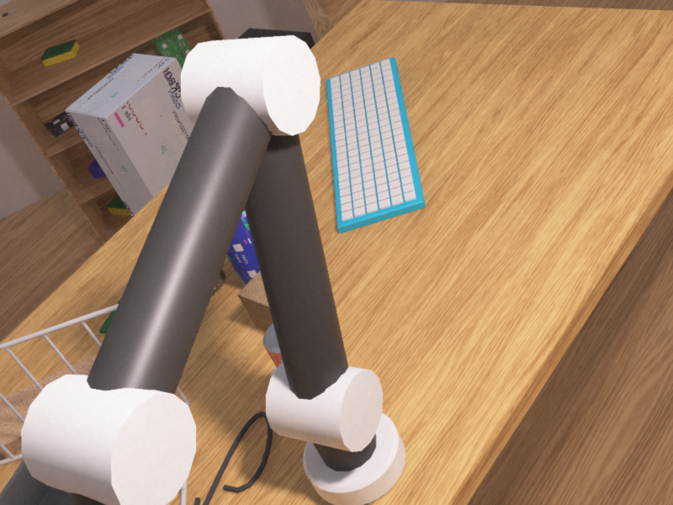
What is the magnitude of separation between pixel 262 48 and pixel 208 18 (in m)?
2.377

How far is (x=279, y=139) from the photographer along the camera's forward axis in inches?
30.80

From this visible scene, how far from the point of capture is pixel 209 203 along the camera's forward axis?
2.304 ft

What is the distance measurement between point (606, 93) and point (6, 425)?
972mm

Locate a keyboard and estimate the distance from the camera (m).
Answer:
[371,147], 1.417 m

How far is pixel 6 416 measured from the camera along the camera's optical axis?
1.229 m

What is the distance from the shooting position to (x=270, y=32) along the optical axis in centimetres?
298.8

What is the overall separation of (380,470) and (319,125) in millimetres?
760

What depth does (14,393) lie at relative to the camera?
1.259 m

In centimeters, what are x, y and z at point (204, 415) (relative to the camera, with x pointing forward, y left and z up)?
(113.5, 16.6, -20.4)

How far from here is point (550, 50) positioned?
58.16 inches

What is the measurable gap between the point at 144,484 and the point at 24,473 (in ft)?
1.811

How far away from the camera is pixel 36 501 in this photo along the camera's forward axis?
1.112 meters

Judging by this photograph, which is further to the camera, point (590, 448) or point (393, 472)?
point (590, 448)

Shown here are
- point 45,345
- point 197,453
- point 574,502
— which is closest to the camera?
point 197,453

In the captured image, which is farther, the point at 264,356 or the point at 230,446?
the point at 264,356

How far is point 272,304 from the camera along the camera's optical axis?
859mm

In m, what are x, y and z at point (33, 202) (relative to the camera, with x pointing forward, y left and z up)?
(3.502, 1.174, 0.194)
